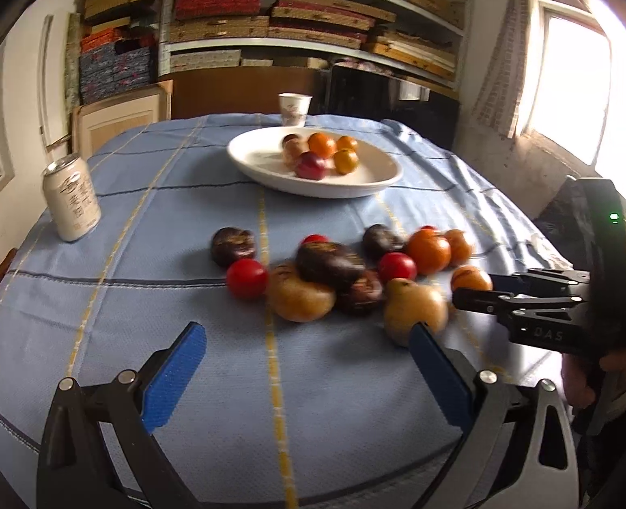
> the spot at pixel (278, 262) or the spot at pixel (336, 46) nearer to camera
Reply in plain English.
That's the spot at pixel (278, 262).
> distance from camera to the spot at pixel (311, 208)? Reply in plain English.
About 28.9 centimetres.
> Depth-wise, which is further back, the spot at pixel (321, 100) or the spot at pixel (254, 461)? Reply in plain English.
The spot at pixel (321, 100) is deeper.
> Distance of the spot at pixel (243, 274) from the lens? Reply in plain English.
It's 17.1 centimetres away.
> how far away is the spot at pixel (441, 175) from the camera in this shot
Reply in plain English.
Around 43.5 centimetres.
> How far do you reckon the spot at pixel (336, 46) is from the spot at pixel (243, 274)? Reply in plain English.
150.8 centimetres
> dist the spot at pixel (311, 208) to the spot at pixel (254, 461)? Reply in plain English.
Around 25.5 centimetres, point to point.
